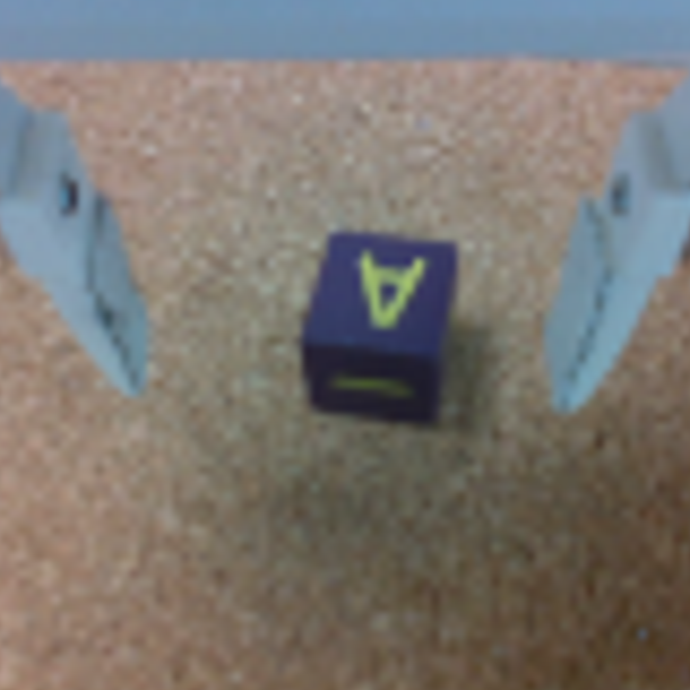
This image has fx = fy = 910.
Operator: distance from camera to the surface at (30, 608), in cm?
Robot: 21.7
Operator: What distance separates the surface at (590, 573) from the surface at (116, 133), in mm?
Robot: 205
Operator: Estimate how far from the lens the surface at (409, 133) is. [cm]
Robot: 29.6
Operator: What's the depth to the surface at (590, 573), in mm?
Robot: 212
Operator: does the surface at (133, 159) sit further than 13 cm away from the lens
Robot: yes
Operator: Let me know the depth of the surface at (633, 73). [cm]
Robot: 30.6
